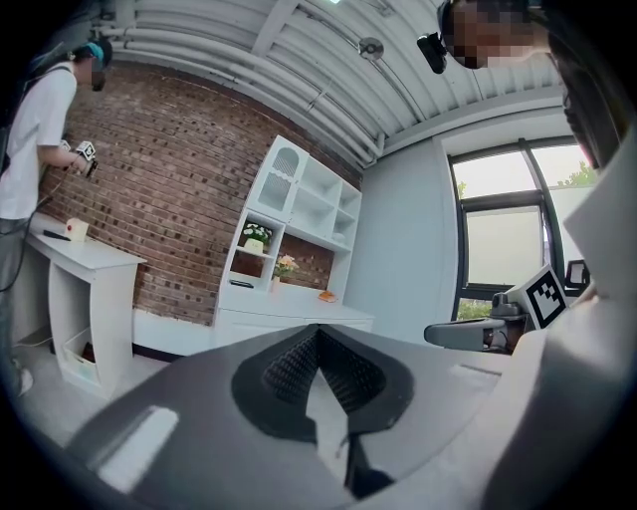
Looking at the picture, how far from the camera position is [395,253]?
1379 millimetres

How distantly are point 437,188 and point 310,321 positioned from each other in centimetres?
160.6

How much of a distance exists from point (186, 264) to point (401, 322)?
1.779 metres

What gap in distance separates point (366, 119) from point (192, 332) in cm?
289.0

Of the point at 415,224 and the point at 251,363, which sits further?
the point at 415,224

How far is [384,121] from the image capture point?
1.475 metres

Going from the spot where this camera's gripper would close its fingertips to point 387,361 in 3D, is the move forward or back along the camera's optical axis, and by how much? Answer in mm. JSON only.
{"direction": "back", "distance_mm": 61}

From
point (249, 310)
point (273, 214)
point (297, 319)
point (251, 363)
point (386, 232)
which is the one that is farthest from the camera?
point (386, 232)

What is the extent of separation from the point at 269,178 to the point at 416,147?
5.930 ft

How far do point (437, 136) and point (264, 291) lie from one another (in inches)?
94.41

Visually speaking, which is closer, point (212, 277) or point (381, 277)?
point (212, 277)

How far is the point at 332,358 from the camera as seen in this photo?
0.249 feet

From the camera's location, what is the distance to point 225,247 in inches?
41.96

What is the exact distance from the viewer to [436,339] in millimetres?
151

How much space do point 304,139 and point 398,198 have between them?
1.275 meters

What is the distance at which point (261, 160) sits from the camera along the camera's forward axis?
122.1 cm

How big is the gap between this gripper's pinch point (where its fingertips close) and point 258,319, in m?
0.579

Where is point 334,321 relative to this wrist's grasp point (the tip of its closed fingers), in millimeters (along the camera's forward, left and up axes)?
(694, -85, -342)

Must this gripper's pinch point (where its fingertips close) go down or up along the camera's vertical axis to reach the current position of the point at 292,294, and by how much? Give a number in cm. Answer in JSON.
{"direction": "down", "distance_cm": 30.8}

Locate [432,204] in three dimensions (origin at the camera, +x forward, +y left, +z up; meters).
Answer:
(1.193, -1.081, 0.446)

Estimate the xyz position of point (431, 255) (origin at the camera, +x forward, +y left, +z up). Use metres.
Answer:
(1.104, -0.961, -0.033)

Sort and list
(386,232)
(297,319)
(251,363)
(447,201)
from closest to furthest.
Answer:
(251,363) < (297,319) < (447,201) < (386,232)

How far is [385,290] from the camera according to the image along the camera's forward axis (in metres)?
1.348

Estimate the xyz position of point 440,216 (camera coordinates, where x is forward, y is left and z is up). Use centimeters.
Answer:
(111.2, -109.1, 31.3)

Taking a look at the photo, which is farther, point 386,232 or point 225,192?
point 386,232

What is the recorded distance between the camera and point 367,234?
1.719 metres

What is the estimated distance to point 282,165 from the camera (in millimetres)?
1013
